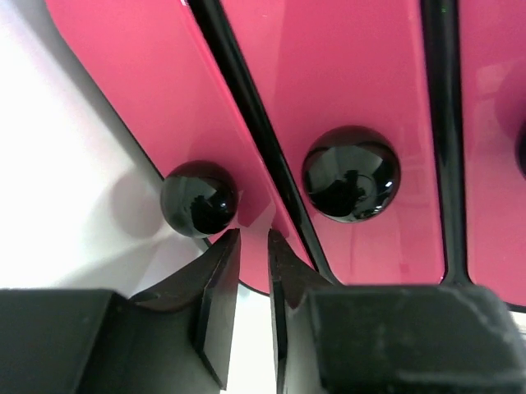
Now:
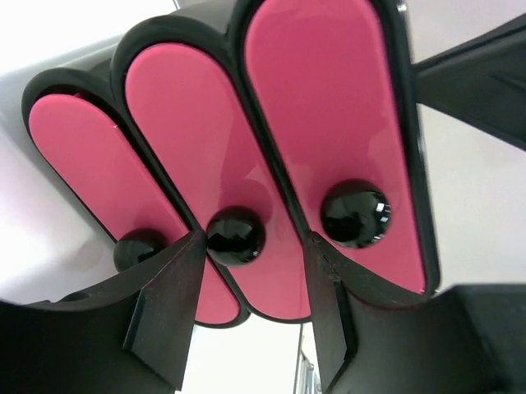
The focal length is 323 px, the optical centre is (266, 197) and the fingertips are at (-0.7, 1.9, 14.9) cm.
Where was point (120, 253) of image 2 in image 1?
[169, 194]
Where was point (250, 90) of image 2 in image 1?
out of view
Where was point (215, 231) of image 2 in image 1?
[321, 167]
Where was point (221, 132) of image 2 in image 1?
out of view
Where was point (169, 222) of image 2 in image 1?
[239, 151]
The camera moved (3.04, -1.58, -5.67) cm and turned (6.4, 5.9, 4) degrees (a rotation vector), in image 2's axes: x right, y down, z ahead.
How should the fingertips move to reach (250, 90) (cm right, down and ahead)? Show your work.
Same point in image 1: out of view, so can't triangulate
Estimated depth ≈ 12.9 cm
Right of the camera = (x − centre x) × depth / focal length = (250 − 266) × 12.9 / 323 = -0.6 cm
Down from the camera = (y − centre y) × depth / focal length = (90 − 197) × 12.9 / 323 = -4.3 cm
Offset = (right, down, depth) − fingertips = (-0.6, -4.3, 12.9) − (-0.7, 1.9, 14.9) = (0.1, -6.2, -2.0) cm
Between the fingers? no
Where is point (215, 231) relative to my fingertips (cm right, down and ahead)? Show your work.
Same point in image 1: (321, 167)
Lens distortion: small
Without the rotation = (321, 167) rotated by (-6.4, -5.9, -4) degrees = (286, 201)
Parallax in x = 286 − 215 = 71 px
Pixels from centre = 286 − 266 = 20 px
Depth = (focal length × move right − pixels from centre × move ahead) / parallax = (323 × 3.04 − 20 × (-5.67)) / 71 = (981.92 − (-113.4)) / 71 = 1095.32 / 71 = 15.4 cm
Right of the camera = (x − centre x) × depth / focal length = (215 − 266) × 15.4 / 323 = -2.4 cm
Down from the camera = (y − centre y) × depth / focal length = (231 − 197) × 15.4 / 323 = 1.6 cm
Offset = (right, down, depth) − fingertips = (-2.4, 1.6, 15.4) − (-0.7, 1.9, 14.9) = (-1.7, -0.3, 0.5) cm
Between the fingers? maybe
